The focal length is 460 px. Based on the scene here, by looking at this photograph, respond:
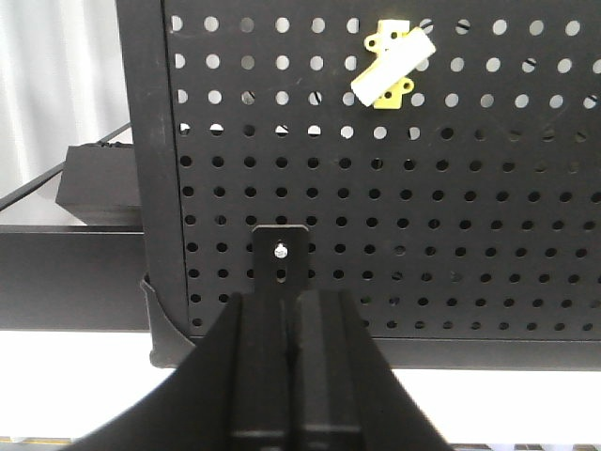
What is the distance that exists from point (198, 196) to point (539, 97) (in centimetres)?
17.0

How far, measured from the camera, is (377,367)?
0.082m

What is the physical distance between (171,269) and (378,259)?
113mm

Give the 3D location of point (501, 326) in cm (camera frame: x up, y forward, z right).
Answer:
(-6.9, 26.7, 12.2)

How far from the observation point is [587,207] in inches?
9.29

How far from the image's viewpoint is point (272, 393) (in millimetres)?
75

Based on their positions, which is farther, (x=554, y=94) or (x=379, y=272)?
(x=379, y=272)

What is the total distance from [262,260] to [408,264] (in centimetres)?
7.8

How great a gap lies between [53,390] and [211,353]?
238 millimetres

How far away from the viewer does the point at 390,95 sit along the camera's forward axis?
0.212 metres

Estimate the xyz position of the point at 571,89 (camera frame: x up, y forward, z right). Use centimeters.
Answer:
(5.3, 21.4, 13.0)

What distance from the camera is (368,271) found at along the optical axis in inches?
10.10

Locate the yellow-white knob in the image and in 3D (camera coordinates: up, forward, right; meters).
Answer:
(392, 63), at (0.060, 0.196, 0.044)

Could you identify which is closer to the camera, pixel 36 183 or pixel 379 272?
pixel 379 272

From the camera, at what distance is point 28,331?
0.308 meters

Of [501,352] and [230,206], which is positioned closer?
[230,206]

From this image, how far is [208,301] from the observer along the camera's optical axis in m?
0.260

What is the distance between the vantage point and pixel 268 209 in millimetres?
240
